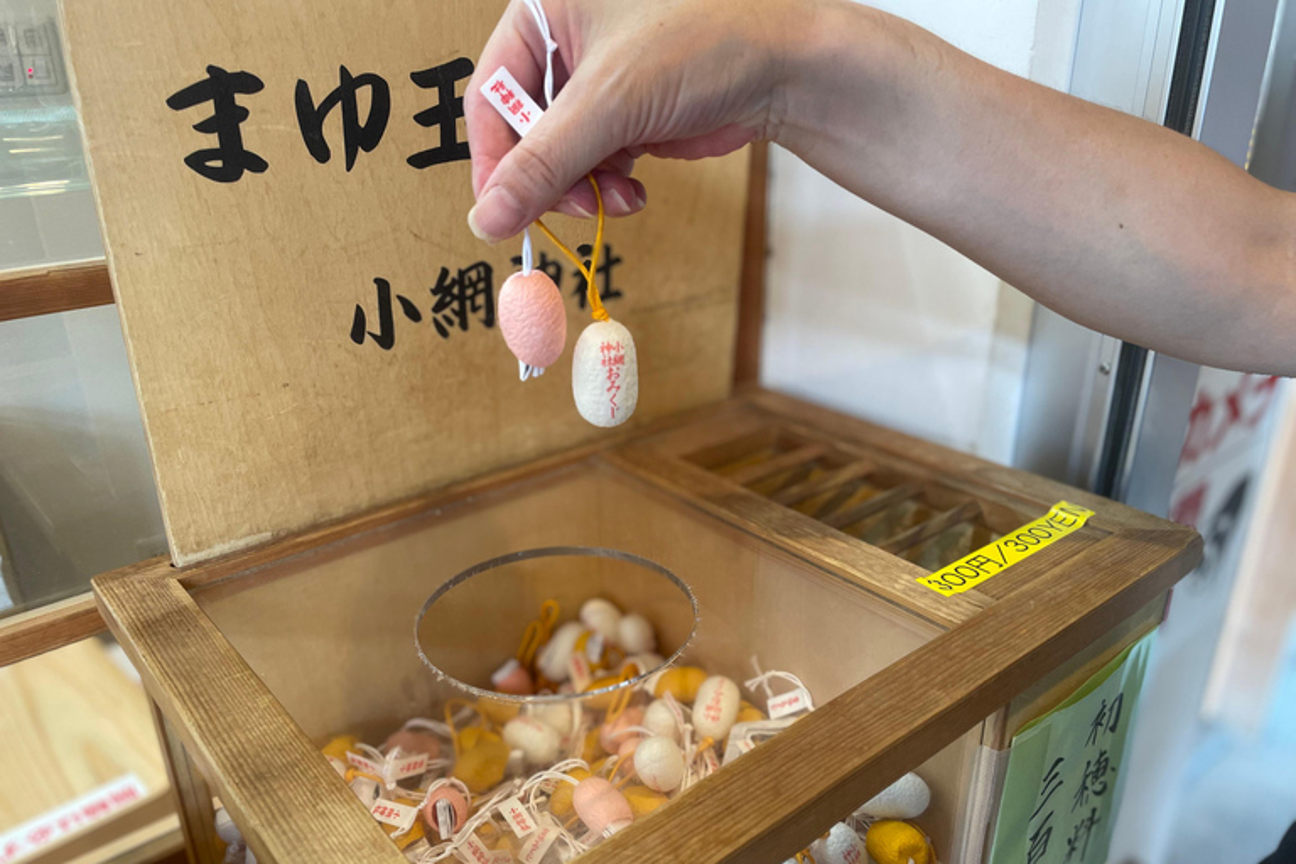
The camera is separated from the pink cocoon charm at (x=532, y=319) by 14.5 inches.
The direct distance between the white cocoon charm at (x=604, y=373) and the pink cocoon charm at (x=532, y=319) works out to 1.1 inches.
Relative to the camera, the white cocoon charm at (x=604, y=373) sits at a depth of 14.8 inches.
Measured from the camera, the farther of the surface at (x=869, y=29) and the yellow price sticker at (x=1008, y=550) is the yellow price sticker at (x=1008, y=550).
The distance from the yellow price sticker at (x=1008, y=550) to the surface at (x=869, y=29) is 7.4 inches.
